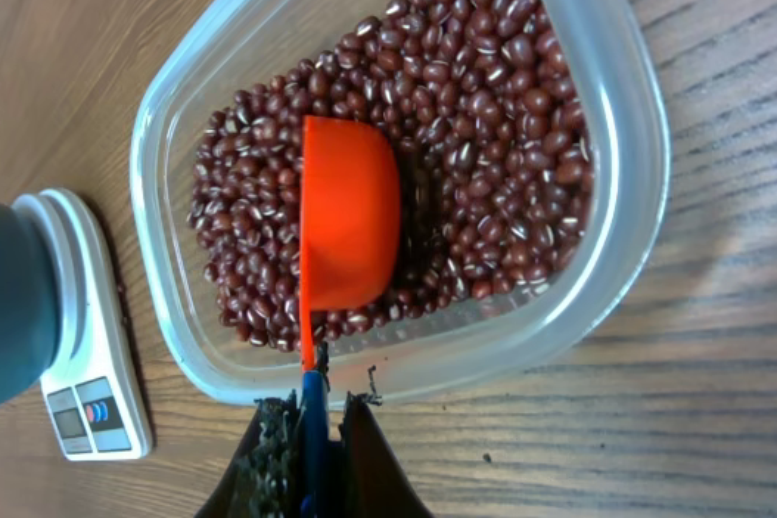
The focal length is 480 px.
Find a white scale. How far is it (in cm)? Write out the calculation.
Position in the image: (87, 384)
Opposite edges: (44, 190), (107, 459)
Size in pixels = √((107 - 44)² + (459 - 190)²) = 276 px
Real size ≈ 21.1 cm
Depth = focal length · real size / size in pixels = 480 · 21.1 / 276 = 36.7 cm
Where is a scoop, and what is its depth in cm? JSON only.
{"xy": [350, 232], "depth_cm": 12.9}
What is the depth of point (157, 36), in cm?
30.2
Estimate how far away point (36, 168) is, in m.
0.467
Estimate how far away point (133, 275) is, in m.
0.344
